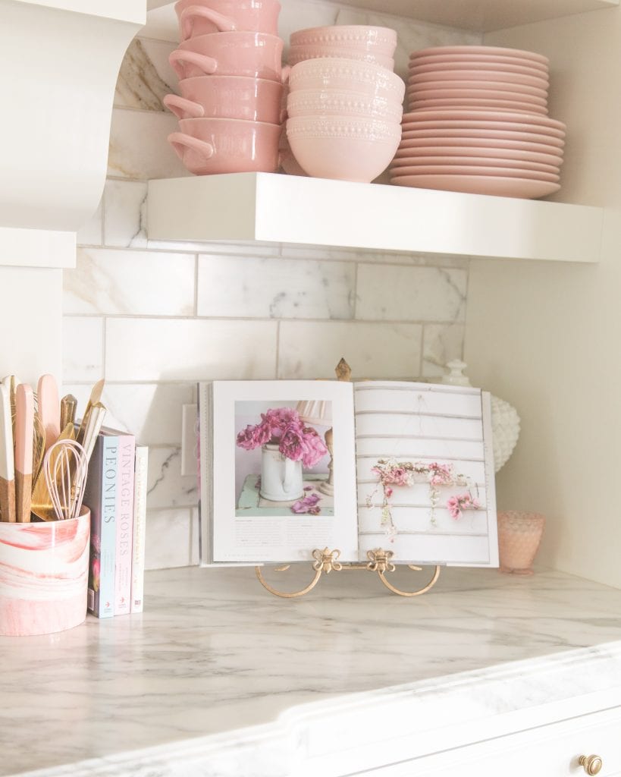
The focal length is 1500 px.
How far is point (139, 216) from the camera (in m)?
2.209
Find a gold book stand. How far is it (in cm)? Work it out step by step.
Location: (335, 564)
Edge pixels: (256, 573), (439, 570)
Apparent span = √((439 − 256)² + (573 − 570)²) = 183 px
Actual span ≈ 26.2 cm
Depth = focal length × actual span ÷ apparent span = 1500 × 26.2 ÷ 183 = 214.8 cm
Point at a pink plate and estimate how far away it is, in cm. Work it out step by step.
Location: (481, 184)
Edge pixels: (390, 180), (558, 189)
Apparent span = √((558 − 390)² + (189 − 180)²) = 168 px
Actual span ≈ 24.6 cm
Depth = focal length × actual span ÷ apparent span = 1500 × 24.6 ÷ 168 = 219.6 cm
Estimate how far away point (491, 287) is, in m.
2.477
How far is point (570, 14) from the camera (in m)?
2.300
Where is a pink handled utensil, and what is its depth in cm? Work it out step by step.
Location: (24, 451)
Edge pixels: (23, 521), (24, 383)
Apparent span = √((24 − 23)² + (521 − 383)²) = 138 px
Actual span ≈ 17.8 cm
Depth = focal length × actual span ÷ apparent span = 1500 × 17.8 ÷ 138 = 193.5 cm
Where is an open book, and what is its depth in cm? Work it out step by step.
Location: (346, 471)
Edge pixels: (201, 466), (492, 478)
Apparent span = √((492 − 201)² + (478 − 466)²) = 291 px
Actual span ≈ 42.6 cm
Depth = focal length × actual span ÷ apparent span = 1500 × 42.6 ÷ 291 = 219.6 cm
